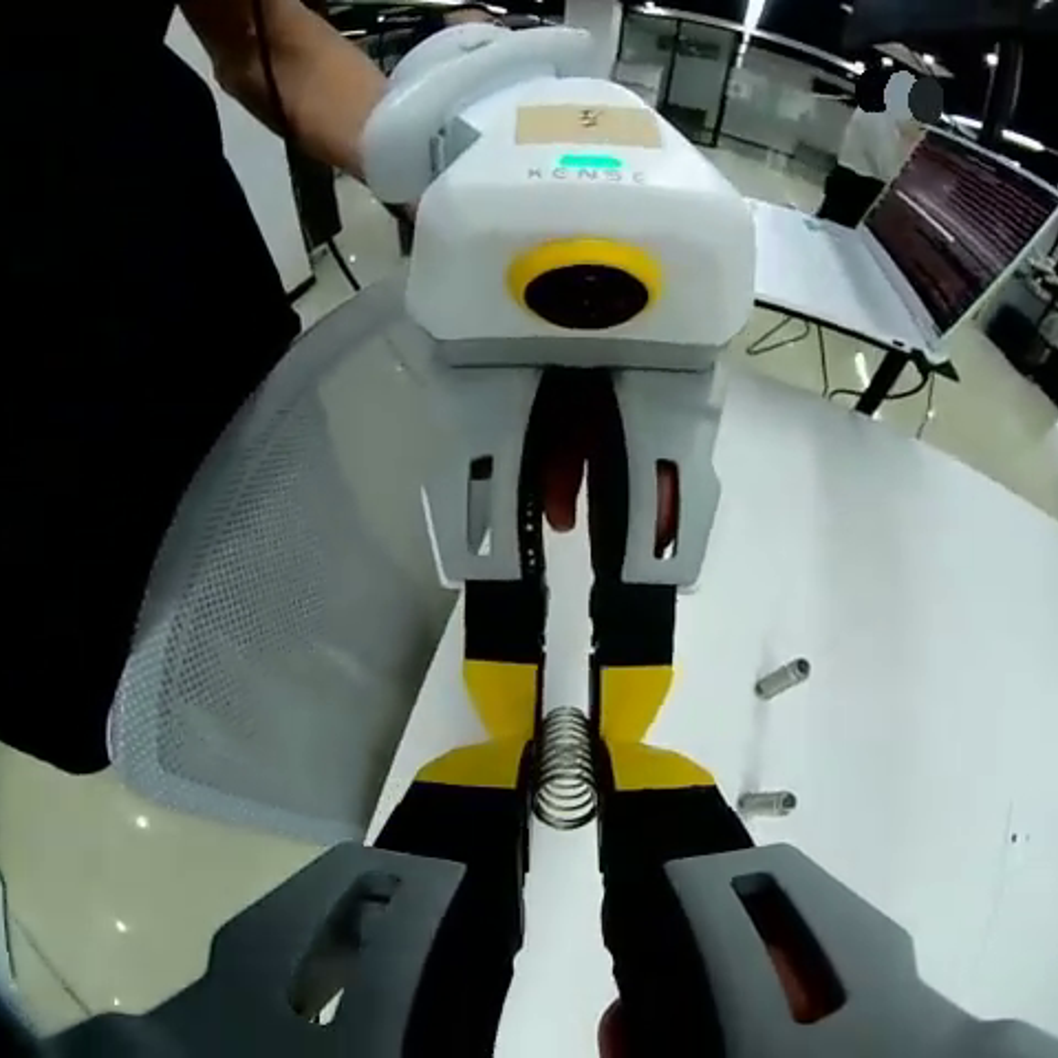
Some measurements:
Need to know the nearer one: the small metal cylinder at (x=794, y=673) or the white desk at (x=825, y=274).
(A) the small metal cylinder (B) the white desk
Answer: A
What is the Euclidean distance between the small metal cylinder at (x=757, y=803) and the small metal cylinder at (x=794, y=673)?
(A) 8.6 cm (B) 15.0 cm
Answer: A
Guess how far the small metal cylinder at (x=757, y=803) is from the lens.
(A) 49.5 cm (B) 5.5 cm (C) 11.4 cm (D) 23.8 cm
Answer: D
